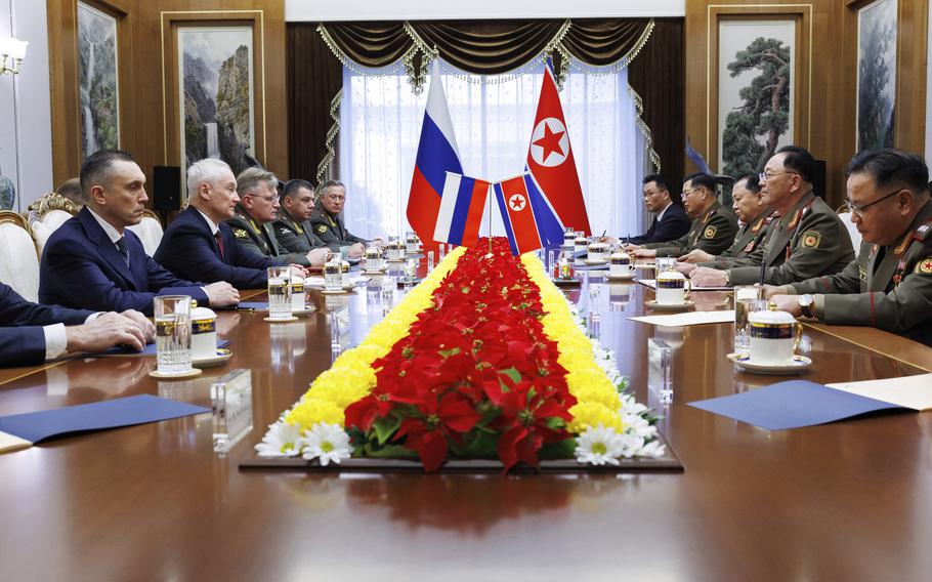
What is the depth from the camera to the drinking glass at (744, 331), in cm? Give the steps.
Edge pixels: (749, 298), (748, 354)
Physical span across the view ≈ 13.0 cm
Apparent span = √((749 - 748)² + (354 - 298)²) = 56 px
Focal length ≈ 930 px
Distance = focal length × physical span / apparent span = 930 × 13.0 / 56 = 215.9 cm
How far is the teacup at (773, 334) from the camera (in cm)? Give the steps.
Edge pixels: (773, 310), (773, 365)
Physical span across the view ≈ 11.2 cm
Apparent span = 365 - 310 = 55 px
Distance = focal length × physical span / apparent span = 930 × 11.2 / 55 = 189.4 cm
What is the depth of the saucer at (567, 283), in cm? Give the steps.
Edge pixels: (553, 282), (581, 282)
Physical span across the view ≈ 12.3 cm
Apparent span = 581 - 553 = 28 px
Distance = focal length × physical span / apparent span = 930 × 12.3 / 28 = 408.5 cm
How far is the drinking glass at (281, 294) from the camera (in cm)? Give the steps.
Edge pixels: (279, 266), (280, 322)
Physical span across the view ≈ 17.4 cm
Apparent span = √((280 - 279)² + (322 - 266)²) = 56 px
Distance = focal length × physical span / apparent span = 930 × 17.4 / 56 = 289.0 cm
